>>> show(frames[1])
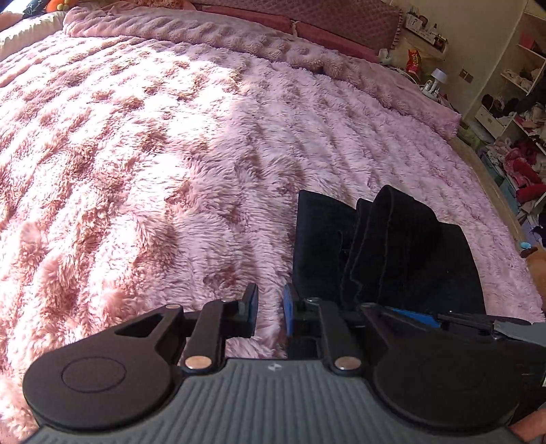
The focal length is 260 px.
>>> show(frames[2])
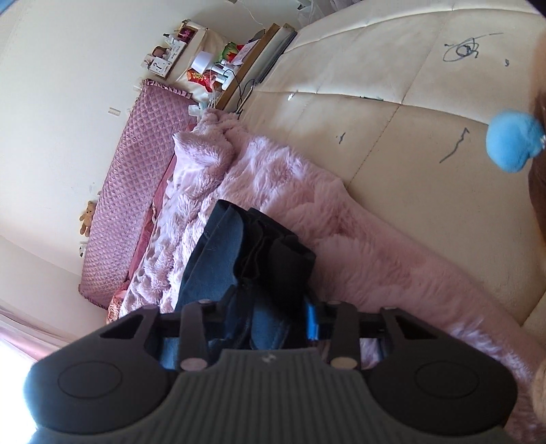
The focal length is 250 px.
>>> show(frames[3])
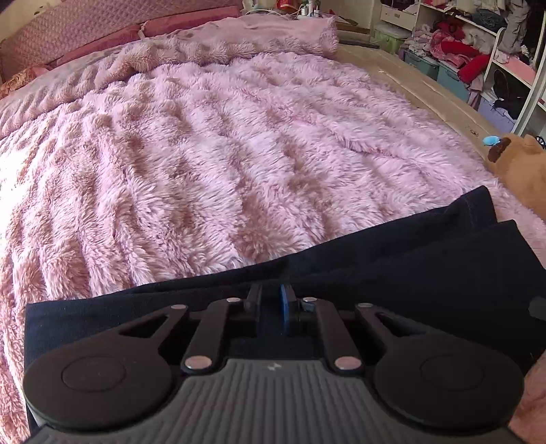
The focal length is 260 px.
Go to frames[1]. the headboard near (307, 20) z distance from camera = 52.4in
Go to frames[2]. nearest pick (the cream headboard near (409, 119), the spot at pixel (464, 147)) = the spot at pixel (464, 147)
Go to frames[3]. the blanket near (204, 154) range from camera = 10.7in
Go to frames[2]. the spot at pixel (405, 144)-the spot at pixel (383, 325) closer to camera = the spot at pixel (383, 325)
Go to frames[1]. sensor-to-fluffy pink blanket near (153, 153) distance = 10.8in
